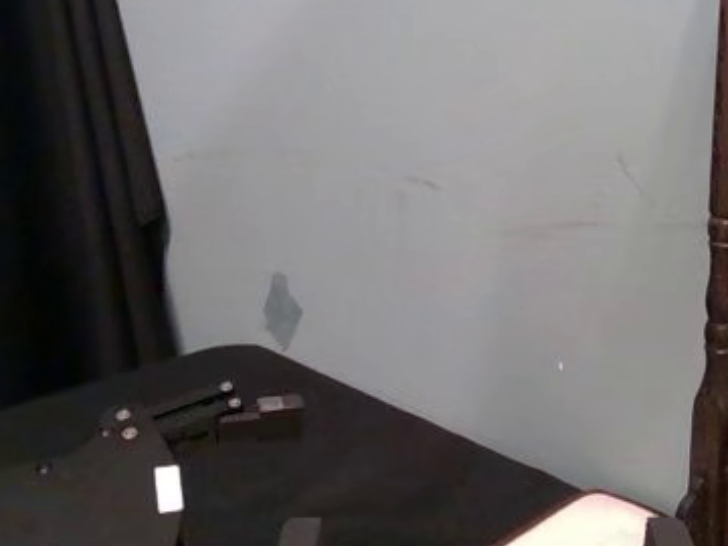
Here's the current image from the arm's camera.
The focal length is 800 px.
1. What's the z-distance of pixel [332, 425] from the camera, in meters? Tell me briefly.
The range from the camera to pixel [332, 425] is 0.601 meters.
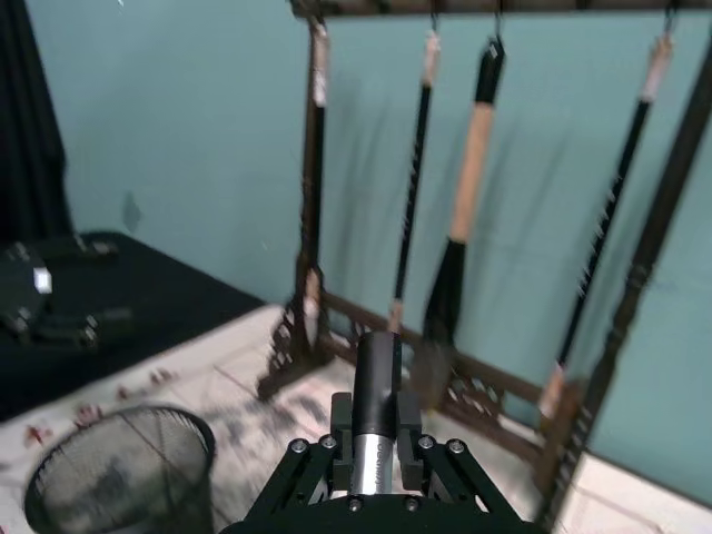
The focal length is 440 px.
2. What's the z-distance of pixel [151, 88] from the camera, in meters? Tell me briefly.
The range from the camera to pixel [151, 88] is 0.594 meters.
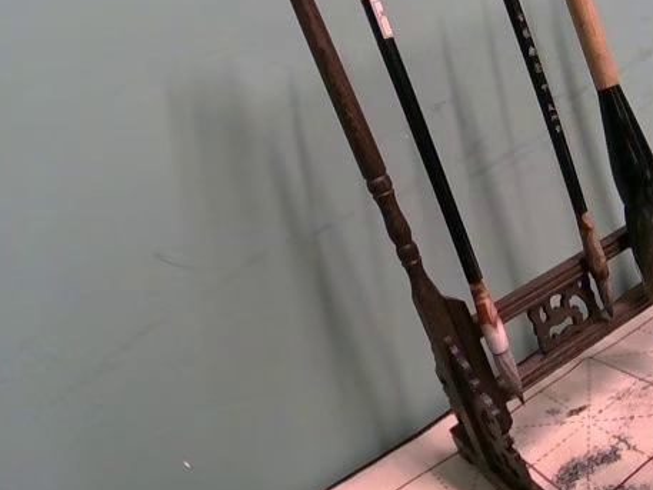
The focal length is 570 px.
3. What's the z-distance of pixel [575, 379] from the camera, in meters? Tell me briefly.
The range from the camera to pixel [575, 379] is 0.334 meters.
